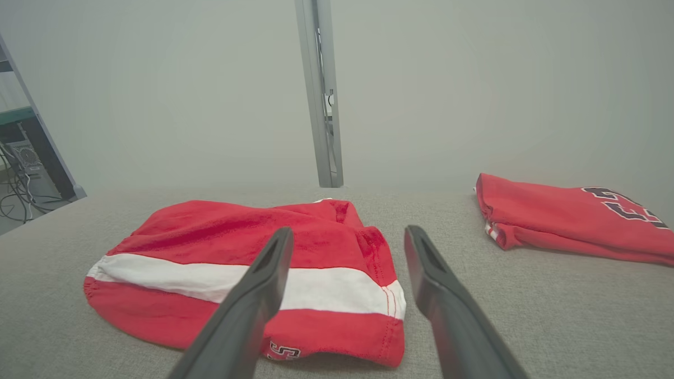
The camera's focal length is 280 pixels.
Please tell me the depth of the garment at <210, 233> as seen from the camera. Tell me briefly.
Estimated at 27.3 cm.

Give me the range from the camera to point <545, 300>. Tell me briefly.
The camera is 21.9 cm from point <545, 300>.

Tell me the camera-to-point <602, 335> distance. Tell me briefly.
18.6 cm or so.

